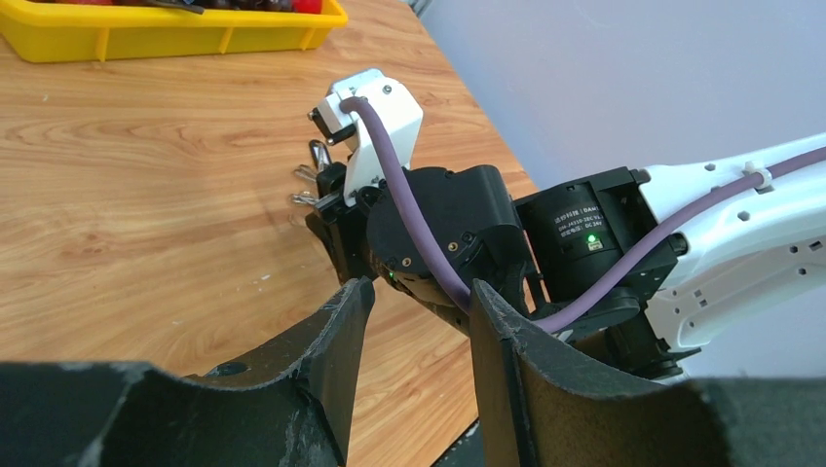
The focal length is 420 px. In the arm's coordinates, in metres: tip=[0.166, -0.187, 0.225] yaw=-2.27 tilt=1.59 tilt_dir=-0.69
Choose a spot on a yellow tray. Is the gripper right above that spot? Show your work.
Yellow tray: at (53, 31)
Spot straight below the gripper: (232, 433)
Gap right in the picture ≈ -0.219 m
Gap up in the picture ≈ 0.242 m
Picture right, in the arm's axes = (cos(yaw), sin(yaw)) = (cos(-2.27), sin(-2.27)) = (-0.644, -0.765)
Picture up, in the arm's axes = (-sin(yaw), cos(yaw)) = (0.765, -0.644)
Move = gap right · picture right + gap up · picture up = -0.219 · (-0.644, -0.765) + 0.242 · (0.765, -0.644) = (0.326, 0.012) m
New position = tip + move = (0.166, -0.187) + (0.326, 0.012) = (0.492, -0.175) m
Length of the move = √(0.326² + 0.012²) = 0.326 m
Lined up (within 0.02 m)? 0.326 ≥ 0.02, so no
